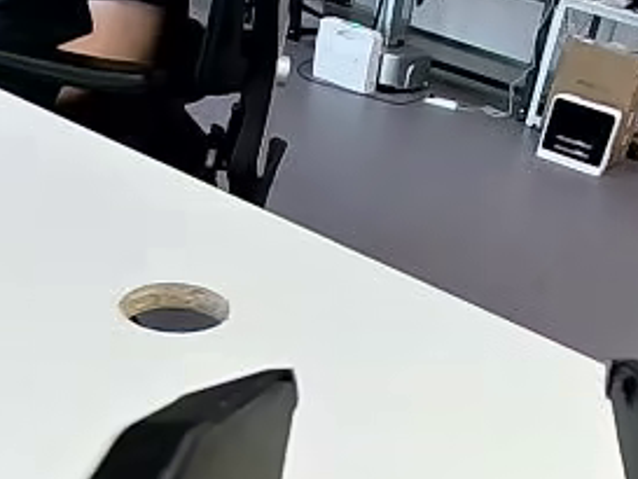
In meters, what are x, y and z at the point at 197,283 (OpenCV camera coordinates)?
(-0.062, 0.025, 0.401)

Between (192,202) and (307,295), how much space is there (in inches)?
5.00

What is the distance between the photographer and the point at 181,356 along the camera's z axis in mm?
345

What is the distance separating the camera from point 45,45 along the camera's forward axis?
1.04 m

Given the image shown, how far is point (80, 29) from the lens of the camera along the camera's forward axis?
1045 mm

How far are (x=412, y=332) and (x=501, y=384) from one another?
0.190 ft

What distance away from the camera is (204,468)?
0.247 ft

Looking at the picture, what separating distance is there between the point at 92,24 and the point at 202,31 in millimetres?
132

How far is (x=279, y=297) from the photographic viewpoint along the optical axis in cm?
39.7

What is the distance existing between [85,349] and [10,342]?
3.0cm

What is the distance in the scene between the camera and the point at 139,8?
1002 millimetres

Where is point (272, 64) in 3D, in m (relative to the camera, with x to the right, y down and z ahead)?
(-0.058, -0.239, 1.038)

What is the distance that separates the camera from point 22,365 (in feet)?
1.07

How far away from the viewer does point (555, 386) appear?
347 mm

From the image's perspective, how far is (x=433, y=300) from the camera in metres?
0.41

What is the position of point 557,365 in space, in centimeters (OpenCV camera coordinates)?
(12.7, 6.8, 36.4)
